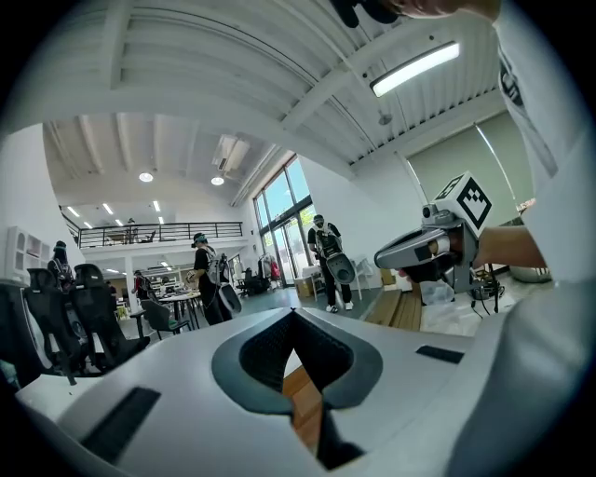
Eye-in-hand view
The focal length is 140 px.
Prompt: What depth does the camera see point (182, 241) at?
A) 10.13 m
B) 6.93 m
C) 3.25 m
D) 4.75 m
Response: D

Prompt: Estimate depth: point (185, 152).
A) 10.07 m
B) 16.02 m
C) 6.33 m
D) 3.98 m
Response: D

Prompt: Please report the distance between the lens and point (329, 160).
A) 3.54 m
B) 2.14 m
Response: B

Prompt: Does point (410, 242) appear closer to the camera than point (386, 197) in this picture?
A) Yes
B) No
Response: A

Prompt: Straight-line distance, point (329, 160) to point (182, 241)?
A) 12.67 m
B) 5.88 m
C) 1.27 m
D) 2.73 m
Response: B

